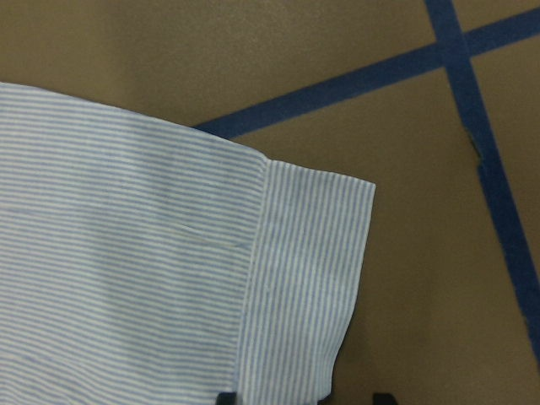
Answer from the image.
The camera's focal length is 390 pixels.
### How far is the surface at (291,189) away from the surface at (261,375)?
74 mm

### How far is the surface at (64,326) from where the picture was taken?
163 mm

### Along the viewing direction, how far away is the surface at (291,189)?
156 mm

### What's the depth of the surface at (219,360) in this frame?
155 mm

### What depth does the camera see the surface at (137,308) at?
160 mm

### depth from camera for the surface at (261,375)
153 mm

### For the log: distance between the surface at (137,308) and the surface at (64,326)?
33 mm

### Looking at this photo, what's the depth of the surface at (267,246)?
156 mm

